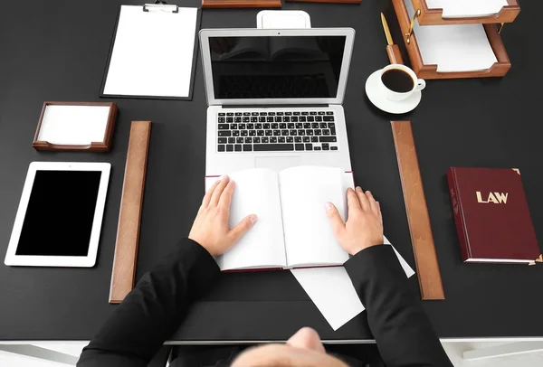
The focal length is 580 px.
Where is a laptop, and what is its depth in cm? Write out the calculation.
Location: (276, 98)
Edge pixels: (207, 138), (352, 48)
Apparent size = sqrt((352 - 207)**2 + (138 - 48)**2) = 171 px
True size ~ 38.9 cm
Depth = focal length * true size / apparent size = 580 * 38.9 / 171 = 131.9 cm
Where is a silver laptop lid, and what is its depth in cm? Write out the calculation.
Location: (276, 66)
Edge pixels: (204, 68), (348, 62)
Apparent size = sqrt((348 - 204)**2 + (68 - 62)**2) = 144 px
True size ~ 31.7 cm
Depth = focal length * true size / apparent size = 580 * 31.7 / 144 = 127.7 cm
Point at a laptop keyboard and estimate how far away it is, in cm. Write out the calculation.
Location: (276, 131)
Edge pixels: (217, 132), (335, 131)
Apparent size = sqrt((335 - 217)**2 + (132 - 131)**2) = 118 px
True size ~ 27.1 cm
Depth = focal length * true size / apparent size = 580 * 27.1 / 118 = 133.2 cm
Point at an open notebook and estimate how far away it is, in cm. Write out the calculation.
Location: (287, 217)
Edge pixels: (216, 258), (352, 186)
Apparent size = sqrt((352 - 216)**2 + (258 - 186)**2) = 154 px
True size ~ 32.6 cm
Depth = focal length * true size / apparent size = 580 * 32.6 / 154 = 122.8 cm
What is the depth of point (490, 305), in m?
1.196
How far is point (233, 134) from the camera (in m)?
1.332
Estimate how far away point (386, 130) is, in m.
1.379
